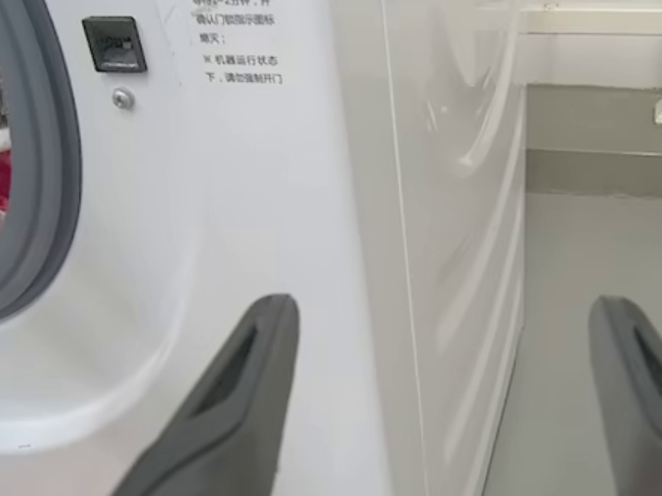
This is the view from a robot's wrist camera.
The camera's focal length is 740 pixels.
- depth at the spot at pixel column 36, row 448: 45 cm
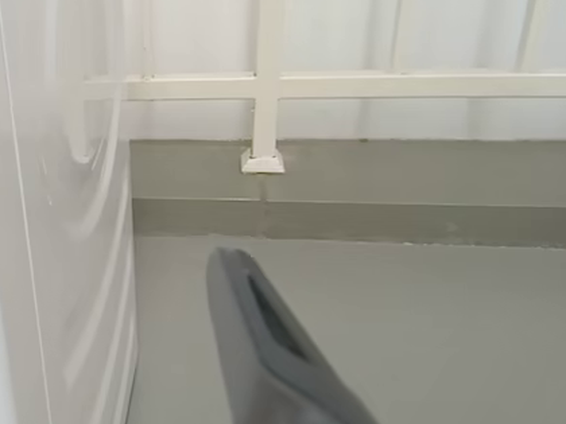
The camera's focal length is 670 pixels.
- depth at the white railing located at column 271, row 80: 124 cm
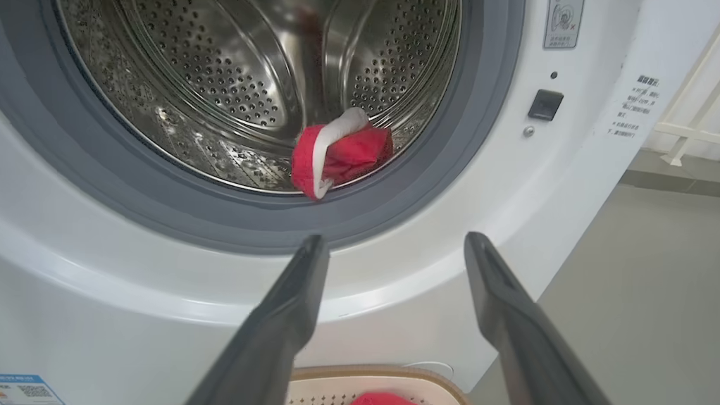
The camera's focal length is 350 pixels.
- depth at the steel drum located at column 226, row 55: 56 cm
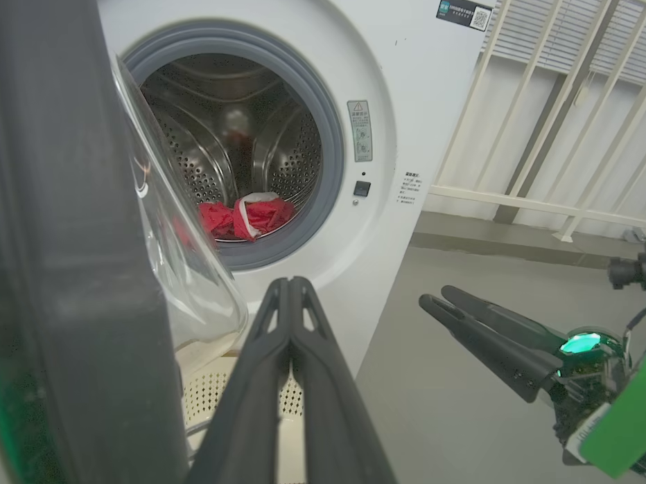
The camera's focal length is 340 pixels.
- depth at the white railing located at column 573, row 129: 159 cm
